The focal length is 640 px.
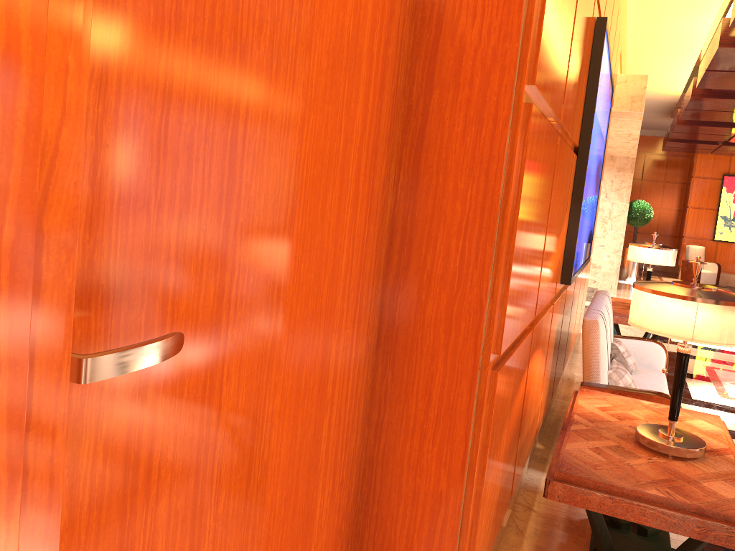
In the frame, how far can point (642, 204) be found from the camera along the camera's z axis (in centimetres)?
1499

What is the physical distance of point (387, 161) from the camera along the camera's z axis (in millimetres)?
1854

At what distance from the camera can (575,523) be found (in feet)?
10.4

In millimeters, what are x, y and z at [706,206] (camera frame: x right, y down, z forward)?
(8909, -1151, 16707)

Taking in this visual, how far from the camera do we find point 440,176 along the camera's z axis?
6.14 feet

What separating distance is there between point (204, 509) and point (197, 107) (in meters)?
0.75

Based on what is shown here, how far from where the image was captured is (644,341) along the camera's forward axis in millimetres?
5036

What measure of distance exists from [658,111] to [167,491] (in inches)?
665

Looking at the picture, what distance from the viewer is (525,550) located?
2871 mm

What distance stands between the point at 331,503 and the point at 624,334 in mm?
7384

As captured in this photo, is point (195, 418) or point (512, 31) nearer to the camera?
point (195, 418)

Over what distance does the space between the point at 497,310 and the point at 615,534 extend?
1672 mm

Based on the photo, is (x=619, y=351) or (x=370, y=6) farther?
(x=619, y=351)

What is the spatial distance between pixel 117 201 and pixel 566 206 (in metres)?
2.77

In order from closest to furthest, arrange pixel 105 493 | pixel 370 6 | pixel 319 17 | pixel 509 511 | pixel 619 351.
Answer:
pixel 105 493 → pixel 319 17 → pixel 370 6 → pixel 509 511 → pixel 619 351

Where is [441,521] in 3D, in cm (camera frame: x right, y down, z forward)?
(22, 82, 192)

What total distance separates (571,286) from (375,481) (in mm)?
2937

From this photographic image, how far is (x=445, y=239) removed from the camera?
1.88 m

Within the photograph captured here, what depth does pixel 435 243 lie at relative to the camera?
1887 mm

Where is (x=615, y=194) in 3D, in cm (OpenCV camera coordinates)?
(513, -116, 1315)

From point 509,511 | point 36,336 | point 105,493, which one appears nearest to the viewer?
point 36,336

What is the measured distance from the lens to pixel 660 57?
1047 cm

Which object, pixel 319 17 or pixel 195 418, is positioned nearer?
pixel 195 418
